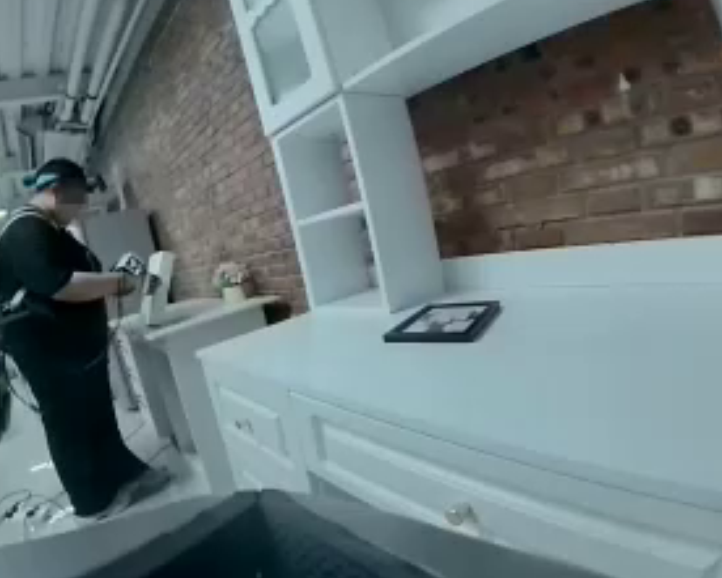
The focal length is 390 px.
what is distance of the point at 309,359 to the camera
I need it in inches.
Somewhere near 26.8 in.

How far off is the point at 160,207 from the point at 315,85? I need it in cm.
It comes to 215.7 cm.

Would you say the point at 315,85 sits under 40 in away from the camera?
yes

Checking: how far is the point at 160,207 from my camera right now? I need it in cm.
It's roughly 254.3 cm from the lens.

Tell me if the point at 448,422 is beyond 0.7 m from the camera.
no

